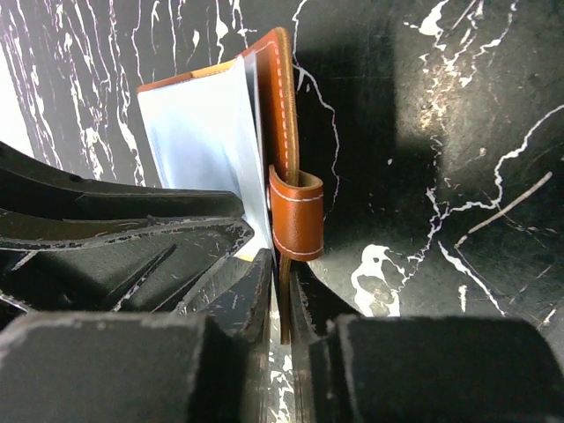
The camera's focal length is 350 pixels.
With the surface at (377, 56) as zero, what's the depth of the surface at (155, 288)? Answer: ~4.4 centimetres
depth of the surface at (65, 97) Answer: ~33.0 centimetres
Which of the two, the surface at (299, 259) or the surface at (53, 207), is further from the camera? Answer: the surface at (53, 207)
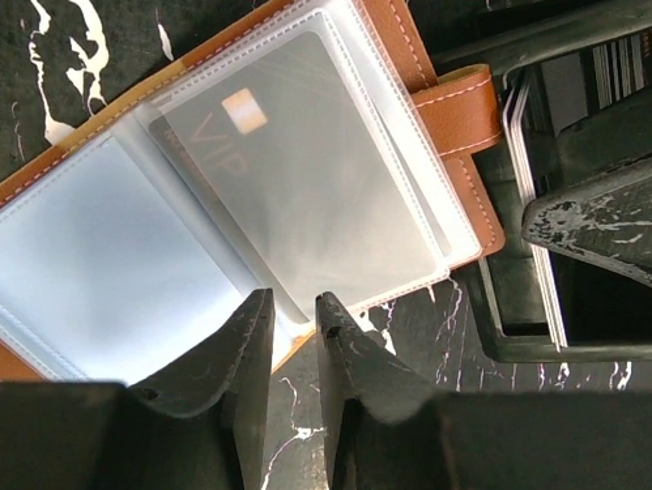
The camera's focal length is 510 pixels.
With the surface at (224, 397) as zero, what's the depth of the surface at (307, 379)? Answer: ~12.6 centimetres
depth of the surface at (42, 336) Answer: ~13.5 centimetres
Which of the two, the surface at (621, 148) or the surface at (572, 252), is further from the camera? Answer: the surface at (621, 148)
